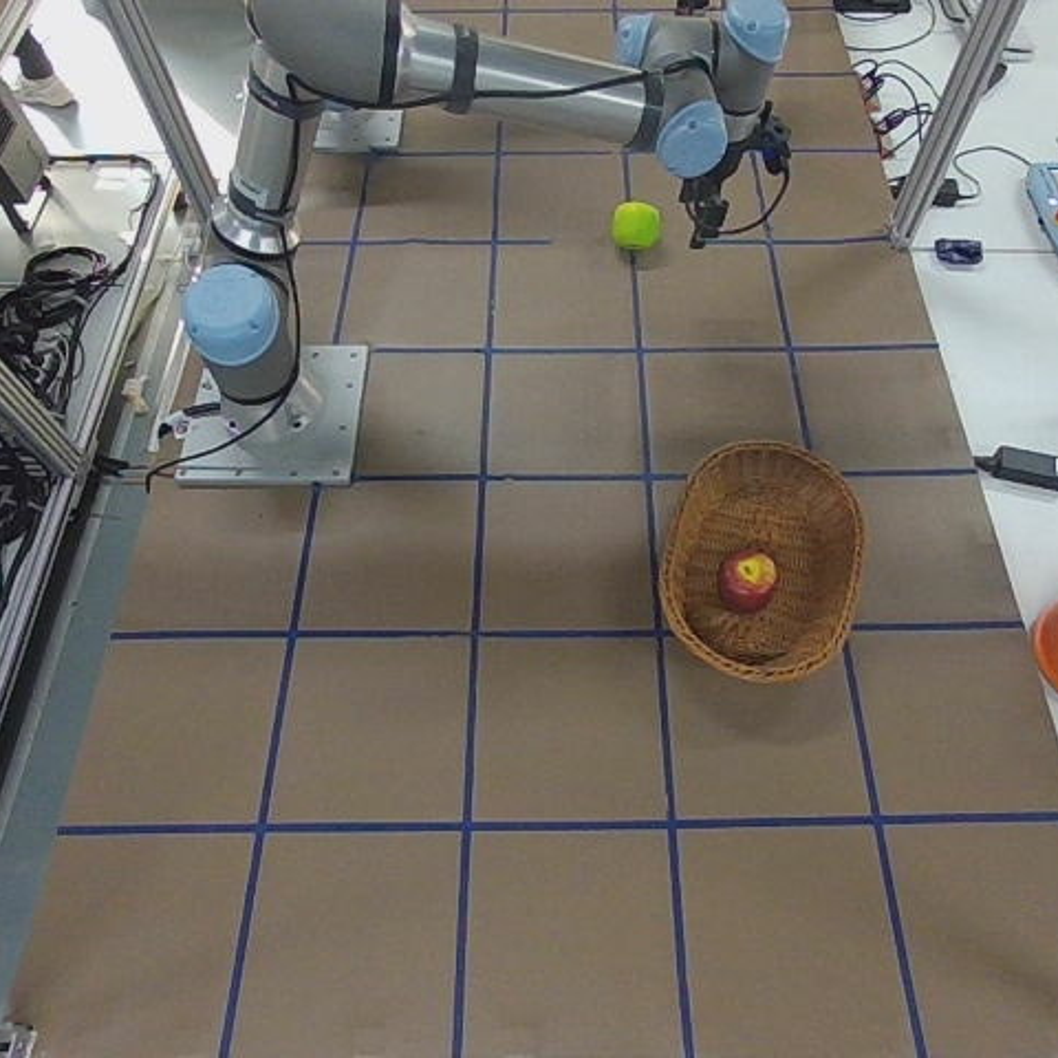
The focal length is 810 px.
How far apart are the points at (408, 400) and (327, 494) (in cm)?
19.9
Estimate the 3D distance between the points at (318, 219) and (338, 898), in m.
1.11
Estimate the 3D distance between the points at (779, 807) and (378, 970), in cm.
48.2
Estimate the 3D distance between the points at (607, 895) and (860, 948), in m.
0.28
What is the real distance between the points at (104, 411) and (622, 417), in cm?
156.0
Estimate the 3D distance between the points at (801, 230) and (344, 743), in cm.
113.5
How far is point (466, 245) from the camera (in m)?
1.42
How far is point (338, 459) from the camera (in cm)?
118.5
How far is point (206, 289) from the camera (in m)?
1.03
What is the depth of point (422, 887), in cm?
91.4
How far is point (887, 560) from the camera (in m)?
1.11
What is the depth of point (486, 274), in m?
1.39
